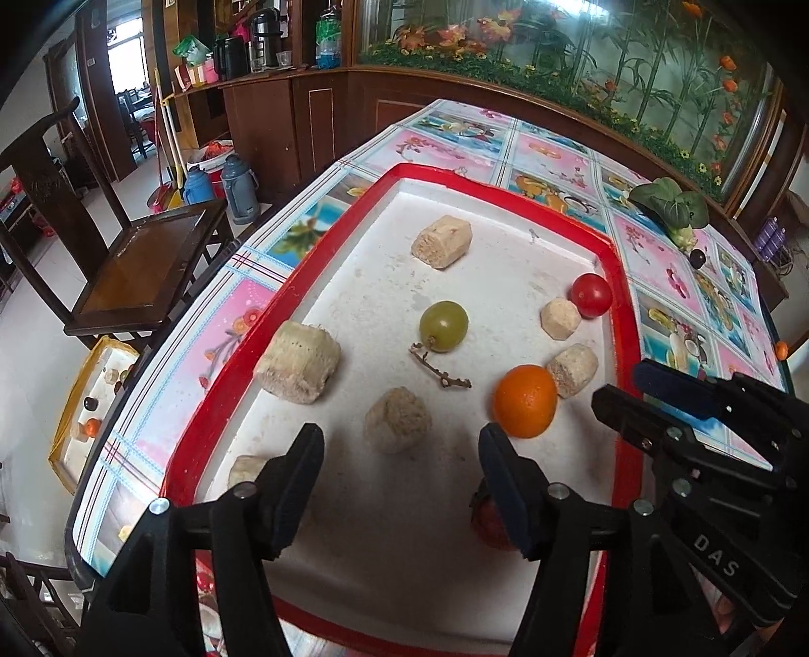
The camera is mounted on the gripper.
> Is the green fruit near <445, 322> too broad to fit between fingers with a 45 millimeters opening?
No.
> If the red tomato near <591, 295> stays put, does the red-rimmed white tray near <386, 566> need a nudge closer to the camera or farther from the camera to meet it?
farther
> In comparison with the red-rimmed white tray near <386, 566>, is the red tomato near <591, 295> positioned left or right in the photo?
right
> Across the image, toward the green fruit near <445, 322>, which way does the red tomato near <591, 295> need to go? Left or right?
left
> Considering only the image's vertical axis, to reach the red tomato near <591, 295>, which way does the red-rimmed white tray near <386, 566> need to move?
up
